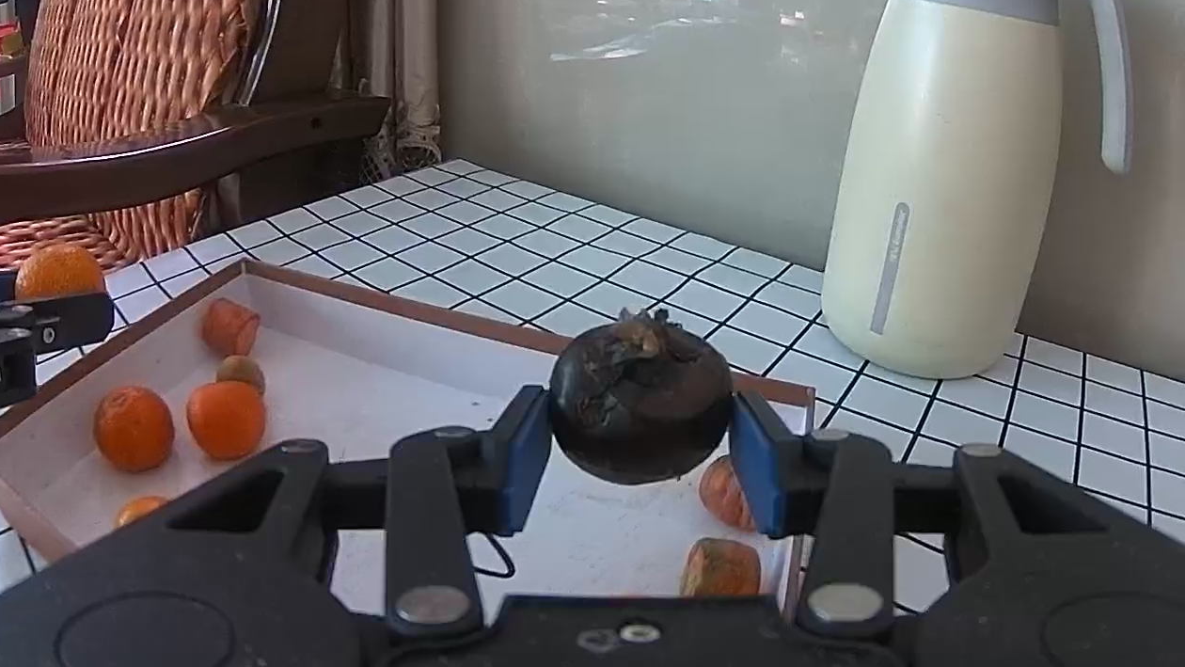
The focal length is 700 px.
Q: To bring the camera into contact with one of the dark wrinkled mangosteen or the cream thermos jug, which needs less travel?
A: the dark wrinkled mangosteen
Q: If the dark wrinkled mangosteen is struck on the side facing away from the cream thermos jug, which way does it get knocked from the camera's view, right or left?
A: right
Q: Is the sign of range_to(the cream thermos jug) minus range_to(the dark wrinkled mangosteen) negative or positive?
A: positive
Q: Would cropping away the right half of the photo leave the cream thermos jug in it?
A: no
